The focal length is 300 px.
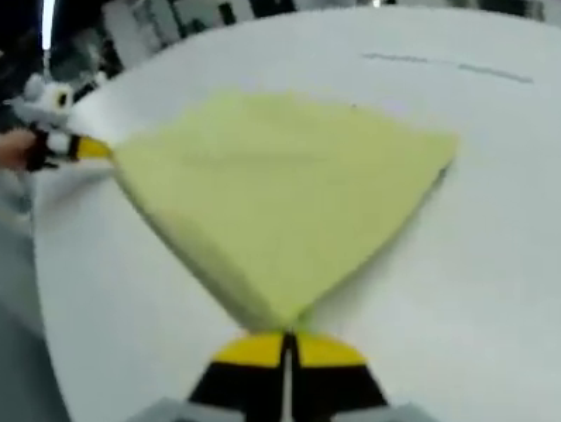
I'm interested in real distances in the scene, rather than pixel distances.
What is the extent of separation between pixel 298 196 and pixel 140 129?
39.0cm

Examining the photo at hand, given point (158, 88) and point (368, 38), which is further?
point (158, 88)

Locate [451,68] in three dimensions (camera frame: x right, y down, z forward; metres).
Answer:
(0.244, -0.198, 0.333)

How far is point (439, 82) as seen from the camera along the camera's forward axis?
31.0 centimetres

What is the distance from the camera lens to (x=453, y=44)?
0.405 meters

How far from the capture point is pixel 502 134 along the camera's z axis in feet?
0.696

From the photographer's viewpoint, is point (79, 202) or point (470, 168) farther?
point (79, 202)

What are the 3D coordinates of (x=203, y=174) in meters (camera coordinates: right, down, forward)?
(-0.074, -0.035, 0.278)

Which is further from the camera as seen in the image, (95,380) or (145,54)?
(145,54)

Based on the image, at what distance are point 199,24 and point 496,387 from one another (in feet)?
20.152

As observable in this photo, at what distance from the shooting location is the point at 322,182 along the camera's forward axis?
0.223 meters

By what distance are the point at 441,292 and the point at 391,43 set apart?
19.96 inches

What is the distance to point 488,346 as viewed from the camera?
0.105 metres

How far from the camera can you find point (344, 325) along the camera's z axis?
0.466 feet

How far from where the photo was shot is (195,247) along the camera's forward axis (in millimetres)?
213

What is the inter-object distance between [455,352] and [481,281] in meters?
0.042

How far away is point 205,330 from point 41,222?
412 mm

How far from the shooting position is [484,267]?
0.133 metres

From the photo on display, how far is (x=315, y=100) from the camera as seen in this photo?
1.122ft

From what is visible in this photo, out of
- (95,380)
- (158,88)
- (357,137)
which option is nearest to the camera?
(95,380)

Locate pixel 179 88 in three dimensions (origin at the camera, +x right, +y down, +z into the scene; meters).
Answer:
(-0.228, -0.274, 0.597)

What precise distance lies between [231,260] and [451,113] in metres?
0.256

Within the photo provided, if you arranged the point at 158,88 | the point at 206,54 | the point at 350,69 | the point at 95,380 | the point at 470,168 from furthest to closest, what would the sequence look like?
the point at 206,54 > the point at 158,88 > the point at 350,69 > the point at 470,168 > the point at 95,380
